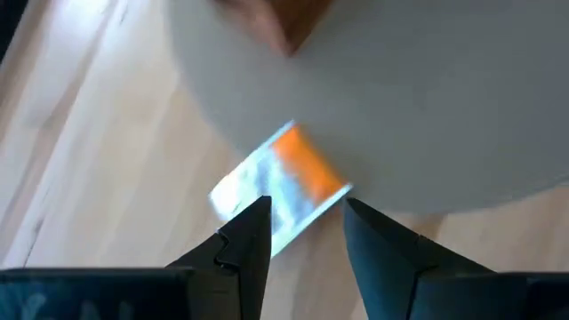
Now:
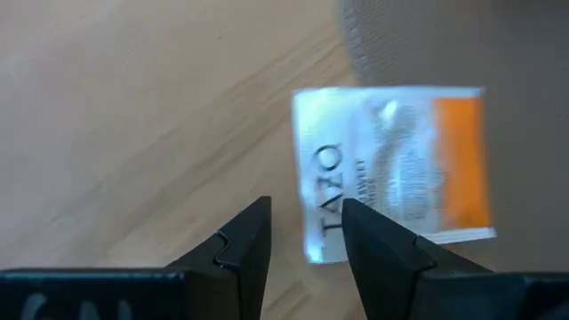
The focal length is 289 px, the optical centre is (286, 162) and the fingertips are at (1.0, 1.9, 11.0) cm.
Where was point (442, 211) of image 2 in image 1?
[309, 197]
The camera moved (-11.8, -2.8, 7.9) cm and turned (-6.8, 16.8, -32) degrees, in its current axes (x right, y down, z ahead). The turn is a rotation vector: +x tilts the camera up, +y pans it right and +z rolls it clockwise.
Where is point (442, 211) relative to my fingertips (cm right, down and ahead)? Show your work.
In image 1: (309, 197)
Lens distortion: small
Corrected for the turn = (309, 197) rotated by (6.8, -16.8, 32) degrees = (215, 148)
Parallax in x = 215 - 442 = -227 px
Pixels from centre = 215 - 286 = -71 px
Depth = (focal length * move right - pixels from centre * move ahead) / parallax = (289 * (-11.8) - (-71) * 7.9) / (-227) = (-3410.2 - (-560.9)) / (-227) = -2849.3 / (-227) = 12.6 cm
Right of the camera = (x - centre x) * depth / focal length = (442 - 286) * 12.6 / 289 = 6.8 cm
Down from the camera = (y - centre y) * depth / focal length = (211 - 162) * 12.6 / 289 = 2.1 cm
From the fingertips = (right, down, depth) - fingertips = (6.8, 2.1, 12.6) - (1.0, 1.9, 11.0) = (5.8, 0.2, 1.6) cm
Would the fingertips close on that exact spot? no
